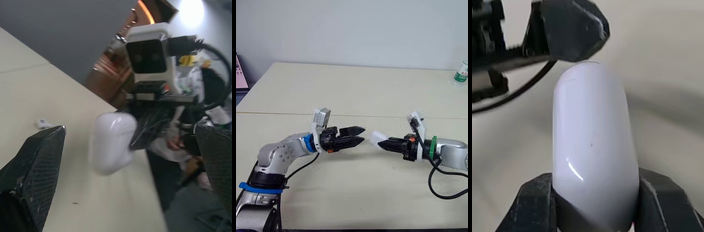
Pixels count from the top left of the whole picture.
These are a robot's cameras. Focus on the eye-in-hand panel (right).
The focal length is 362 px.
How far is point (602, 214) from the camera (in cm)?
8.0
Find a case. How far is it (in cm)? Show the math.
Position in the image: (593, 146)
Edge pixels: (553, 164), (637, 164)
Size in pixels = 637 - 553 = 84 px
Physical size ≈ 2.0 cm
Distance from the camera = focal length × physical size / size in pixels = 362 × 2.0 / 84 = 8.6 cm
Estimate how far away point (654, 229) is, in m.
0.073
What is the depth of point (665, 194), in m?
0.075
